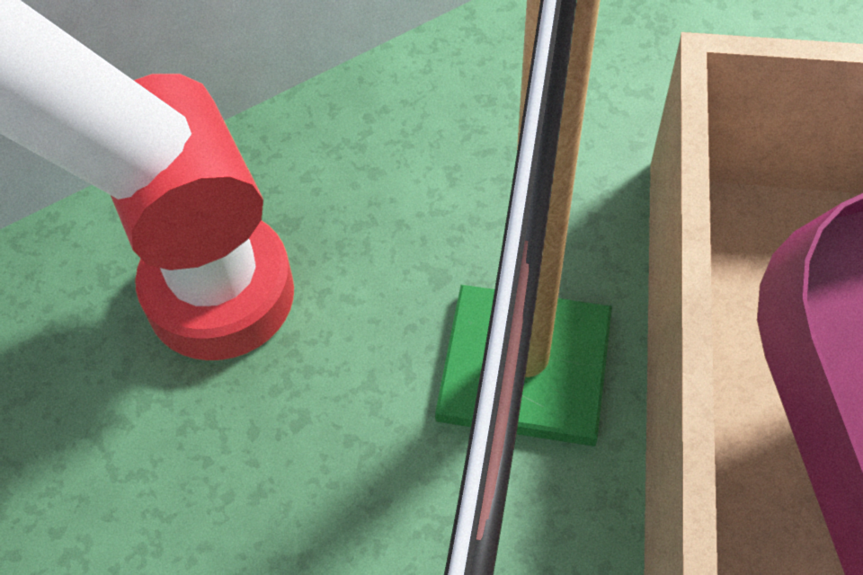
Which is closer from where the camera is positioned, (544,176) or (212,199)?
(544,176)

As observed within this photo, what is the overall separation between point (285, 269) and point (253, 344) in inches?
1.90

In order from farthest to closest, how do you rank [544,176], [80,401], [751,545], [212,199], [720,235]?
1. [720,235]
2. [80,401]
3. [751,545]
4. [212,199]
5. [544,176]

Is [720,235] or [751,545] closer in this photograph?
[751,545]

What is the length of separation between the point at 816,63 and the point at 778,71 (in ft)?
0.069

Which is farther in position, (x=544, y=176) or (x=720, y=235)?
(x=720, y=235)

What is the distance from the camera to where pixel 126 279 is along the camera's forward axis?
68.0 centimetres

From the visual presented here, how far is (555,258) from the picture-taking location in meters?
0.519

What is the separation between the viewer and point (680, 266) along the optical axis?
537 mm

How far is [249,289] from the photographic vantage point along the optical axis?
24.89 inches

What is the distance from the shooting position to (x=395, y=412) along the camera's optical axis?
0.627m

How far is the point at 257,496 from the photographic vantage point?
23.69 inches

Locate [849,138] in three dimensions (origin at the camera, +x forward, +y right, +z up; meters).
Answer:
(0.654, 0.253, 0.090)

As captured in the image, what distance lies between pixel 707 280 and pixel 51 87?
315 millimetres

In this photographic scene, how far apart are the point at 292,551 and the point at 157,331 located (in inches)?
6.11

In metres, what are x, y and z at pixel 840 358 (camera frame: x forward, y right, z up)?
(0.512, 0.194, -0.034)

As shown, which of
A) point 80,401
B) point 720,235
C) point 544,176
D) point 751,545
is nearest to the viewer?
point 544,176

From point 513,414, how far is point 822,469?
19.4cm

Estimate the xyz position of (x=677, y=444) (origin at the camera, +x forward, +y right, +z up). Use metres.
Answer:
(0.499, 0.114, -0.073)

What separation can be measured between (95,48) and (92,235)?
0.125 metres

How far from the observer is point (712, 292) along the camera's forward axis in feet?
2.167

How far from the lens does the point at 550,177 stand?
1.221 feet

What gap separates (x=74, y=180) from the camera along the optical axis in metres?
0.708
